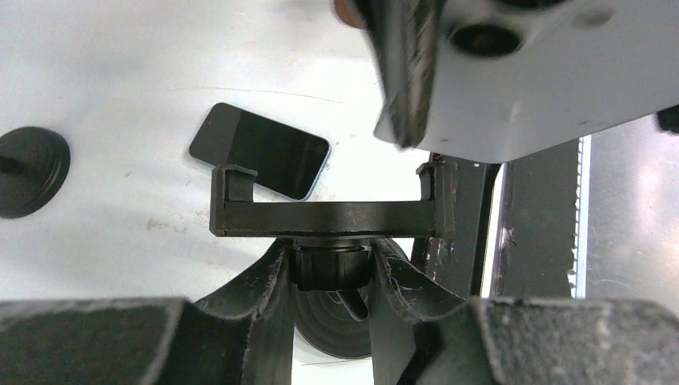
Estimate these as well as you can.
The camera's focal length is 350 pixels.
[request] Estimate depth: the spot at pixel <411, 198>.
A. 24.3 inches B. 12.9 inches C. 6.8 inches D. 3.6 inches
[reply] B
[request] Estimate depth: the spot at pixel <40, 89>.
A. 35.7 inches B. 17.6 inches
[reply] B
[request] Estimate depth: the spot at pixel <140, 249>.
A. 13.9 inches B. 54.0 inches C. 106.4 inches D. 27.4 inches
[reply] A
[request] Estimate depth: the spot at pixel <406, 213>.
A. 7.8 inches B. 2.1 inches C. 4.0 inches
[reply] C
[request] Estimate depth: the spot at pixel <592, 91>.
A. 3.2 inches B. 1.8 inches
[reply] A
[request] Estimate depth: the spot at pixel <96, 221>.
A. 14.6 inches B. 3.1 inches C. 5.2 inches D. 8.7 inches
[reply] A
